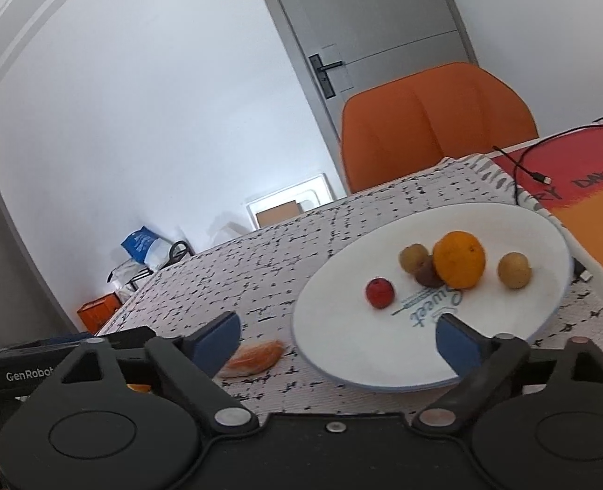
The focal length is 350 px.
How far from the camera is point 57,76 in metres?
1.712

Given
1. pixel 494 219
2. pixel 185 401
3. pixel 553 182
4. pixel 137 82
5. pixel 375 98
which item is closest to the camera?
pixel 185 401

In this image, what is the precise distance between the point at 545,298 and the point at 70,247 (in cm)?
282.4

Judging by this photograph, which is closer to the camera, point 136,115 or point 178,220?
point 136,115

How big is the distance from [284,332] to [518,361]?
260 mm

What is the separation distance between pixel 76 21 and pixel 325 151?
1884 millimetres

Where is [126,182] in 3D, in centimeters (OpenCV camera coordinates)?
(-111.2, -38.2, 198.2)

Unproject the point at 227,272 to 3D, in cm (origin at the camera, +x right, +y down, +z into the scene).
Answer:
(-11.0, 4.1, 50.8)

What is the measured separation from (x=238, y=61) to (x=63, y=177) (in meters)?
1.493

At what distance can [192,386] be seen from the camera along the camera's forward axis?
69 mm

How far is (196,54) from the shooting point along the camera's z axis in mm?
1612

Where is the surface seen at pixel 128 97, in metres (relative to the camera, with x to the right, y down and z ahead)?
(-1.048, -0.850, 1.749)

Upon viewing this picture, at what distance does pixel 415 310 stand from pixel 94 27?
236.2 cm

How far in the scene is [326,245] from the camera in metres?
0.441

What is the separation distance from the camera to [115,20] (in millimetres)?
1542

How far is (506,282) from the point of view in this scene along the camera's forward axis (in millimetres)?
213

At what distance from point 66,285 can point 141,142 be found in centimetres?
147.4

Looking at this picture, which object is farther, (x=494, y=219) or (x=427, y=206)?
(x=427, y=206)

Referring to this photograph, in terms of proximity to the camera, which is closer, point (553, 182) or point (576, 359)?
point (576, 359)

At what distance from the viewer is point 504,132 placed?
0.672 meters

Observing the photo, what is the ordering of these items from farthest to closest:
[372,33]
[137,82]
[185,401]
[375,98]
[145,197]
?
[145,197] → [137,82] → [372,33] → [375,98] → [185,401]

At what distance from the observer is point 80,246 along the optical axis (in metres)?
2.226

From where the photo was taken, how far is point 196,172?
190.5 centimetres
